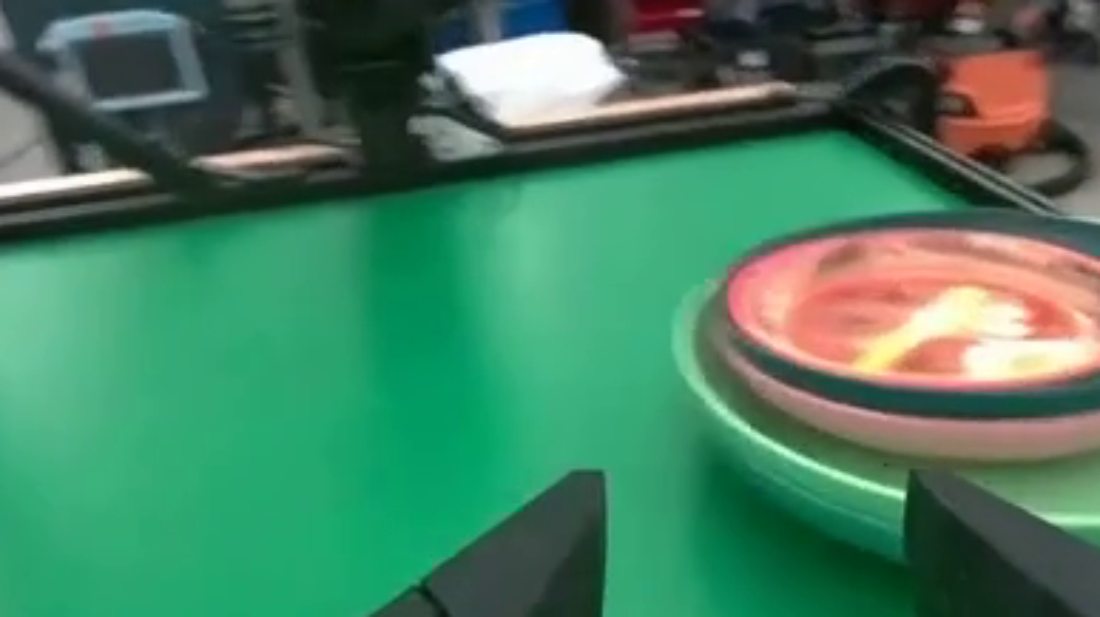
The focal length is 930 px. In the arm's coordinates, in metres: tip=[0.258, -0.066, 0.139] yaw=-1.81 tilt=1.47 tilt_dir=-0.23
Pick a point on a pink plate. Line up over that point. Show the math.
Pink plate: at (999, 433)
Where the gripper would land: below the picture
Gap right in the picture ≈ 0.086 m
Gap up in the picture ≈ 0.154 m
Picture right, in the arm's axes = (cos(yaw), sin(yaw)) = (cos(-1.81), sin(-1.81)) = (-0.237, -0.972)
Picture up, in the arm's axes = (-sin(yaw), cos(yaw)) = (0.972, -0.237)
Move = gap right × picture right + gap up × picture up = 0.086 × (-0.237, -0.972) + 0.154 × (0.972, -0.237) = (0.129, -0.120) m
Goal = tip + move = (0.258, -0.066) + (0.129, -0.120) = (0.387, -0.186) m
Distance to move = √(0.129² + (-0.120)²) = 0.176 m
Lined up to begin with (within 0.02 m)? 0.176 ≥ 0.02, so no
